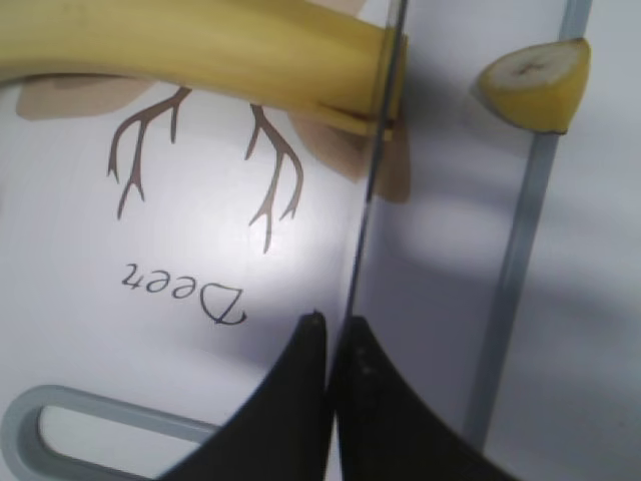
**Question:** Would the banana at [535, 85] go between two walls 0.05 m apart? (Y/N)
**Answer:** Y

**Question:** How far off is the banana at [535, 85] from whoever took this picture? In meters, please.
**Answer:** 0.142

